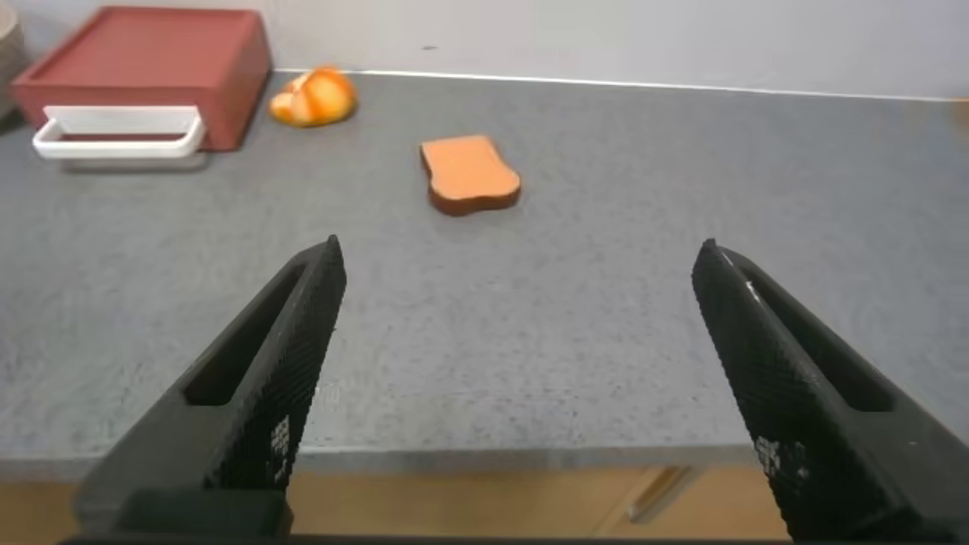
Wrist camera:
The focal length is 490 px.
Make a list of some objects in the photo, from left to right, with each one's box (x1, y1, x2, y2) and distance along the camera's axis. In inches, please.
1. red box: [12, 6, 271, 150], 21.6 in
2. orange toy bread roll: [270, 67, 356, 127], 23.1 in
3. toy bread slice: [421, 135, 521, 216], 20.5 in

